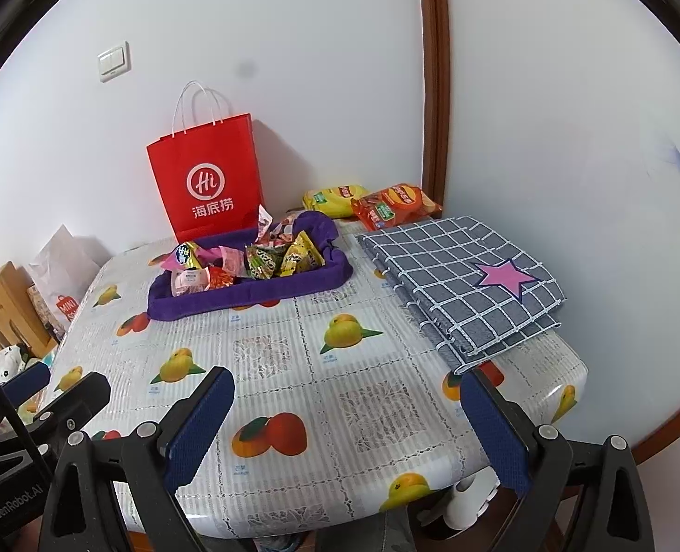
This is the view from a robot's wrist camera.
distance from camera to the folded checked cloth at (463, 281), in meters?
Approximately 0.411m.
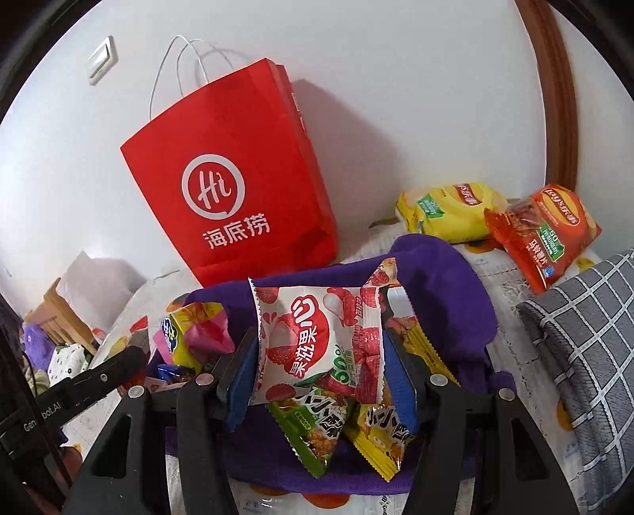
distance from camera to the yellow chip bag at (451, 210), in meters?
Approximately 0.275m.
